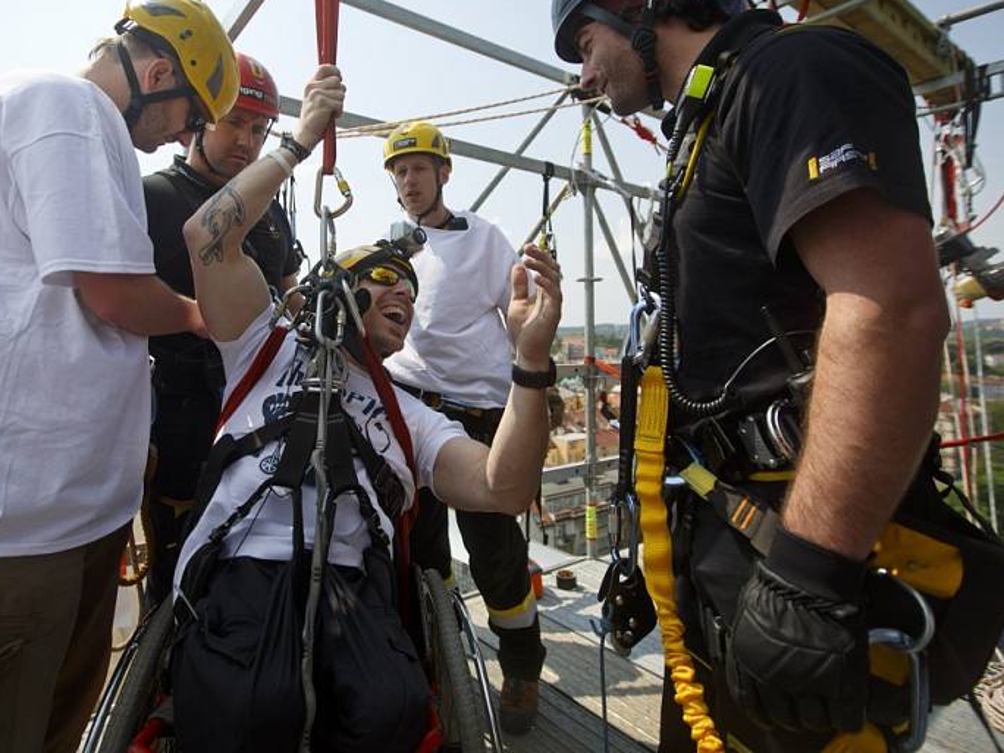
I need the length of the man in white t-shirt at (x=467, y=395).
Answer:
Around 5.8 ft long.
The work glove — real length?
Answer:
Probably 0.8 ft.
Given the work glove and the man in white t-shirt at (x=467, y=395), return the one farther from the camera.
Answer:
My answer is the man in white t-shirt.
